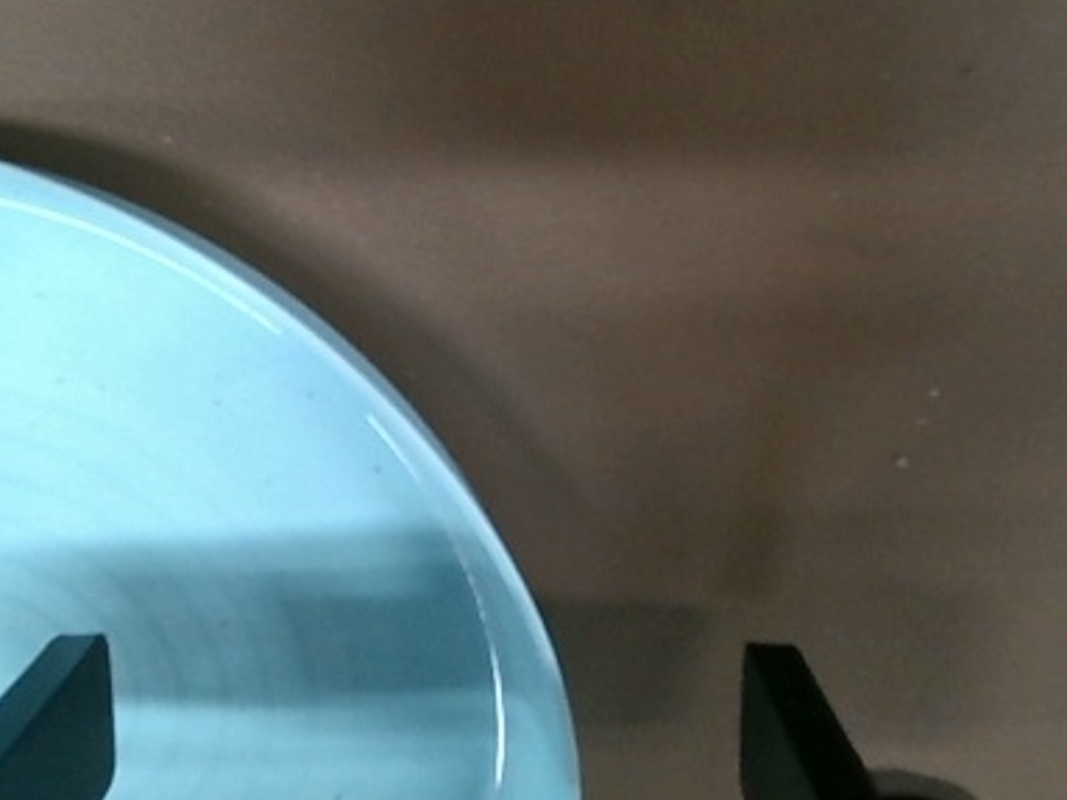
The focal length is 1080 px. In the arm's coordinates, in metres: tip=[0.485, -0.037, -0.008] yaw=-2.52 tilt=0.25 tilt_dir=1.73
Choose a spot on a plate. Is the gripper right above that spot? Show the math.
Plate: pixel (29, 497)
Spot straight below the gripper: (437, 670)
Gap right in the image ~ -0.058 m
Gap up in the image ~ 0.031 m
Image right, in the arm's axes = (cos(yaw), sin(yaw)) = (cos(-2.52), sin(-2.52)) = (-0.813, -0.582)
Image up, in the arm's axes = (-sin(yaw), cos(yaw)) = (0.582, -0.813)
Move = gap right * image right + gap up * image up = -0.058 * (-0.813, -0.582) + 0.031 * (0.582, -0.813) = (0.065, 0.009) m
New position = tip + move = (0.485, -0.037) + (0.065, 0.009) = (0.550, -0.028) m
Length of the move = sqrt(0.065**2 + 0.009**2) = 0.066 m
Lined up (within 0.02 m)? 0.066 >= 0.02, so no
